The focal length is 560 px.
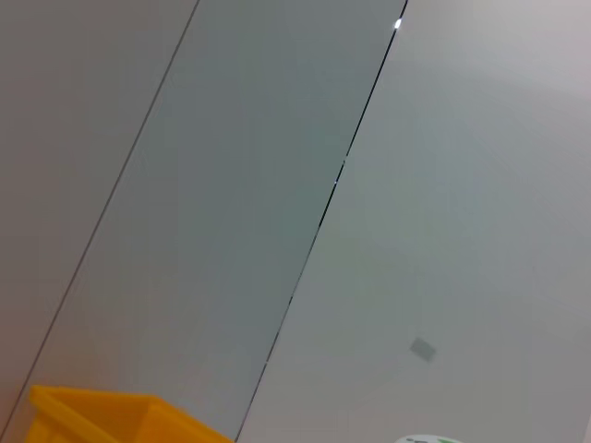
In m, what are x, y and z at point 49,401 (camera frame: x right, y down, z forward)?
(-0.172, 0.128, 0.408)

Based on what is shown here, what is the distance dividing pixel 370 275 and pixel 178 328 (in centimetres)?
30.3

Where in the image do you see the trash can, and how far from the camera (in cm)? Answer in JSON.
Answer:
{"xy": [102, 414], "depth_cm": 47.1}

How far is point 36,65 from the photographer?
37.7 cm

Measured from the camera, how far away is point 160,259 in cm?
54.0

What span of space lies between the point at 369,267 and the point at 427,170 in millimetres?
161

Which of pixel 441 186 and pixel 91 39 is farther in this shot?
pixel 441 186

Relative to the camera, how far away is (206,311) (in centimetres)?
63.3

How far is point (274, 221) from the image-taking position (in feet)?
2.334

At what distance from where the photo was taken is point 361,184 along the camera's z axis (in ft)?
2.715

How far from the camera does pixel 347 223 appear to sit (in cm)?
81.9

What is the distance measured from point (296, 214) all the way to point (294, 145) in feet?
0.342

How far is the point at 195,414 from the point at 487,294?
39.6 centimetres

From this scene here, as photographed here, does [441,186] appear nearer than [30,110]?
No

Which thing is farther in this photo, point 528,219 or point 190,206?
point 528,219

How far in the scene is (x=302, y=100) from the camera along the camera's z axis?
2.253ft

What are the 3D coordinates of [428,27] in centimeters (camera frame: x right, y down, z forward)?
(21.1, -30.0, 86.1)

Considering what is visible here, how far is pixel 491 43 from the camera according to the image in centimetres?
82.3
